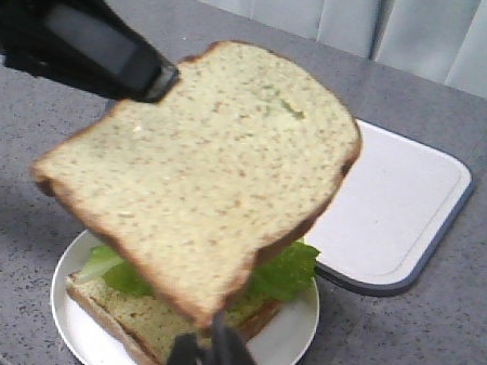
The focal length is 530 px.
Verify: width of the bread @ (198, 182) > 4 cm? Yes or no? yes
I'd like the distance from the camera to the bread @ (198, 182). Around 23.7 cm.
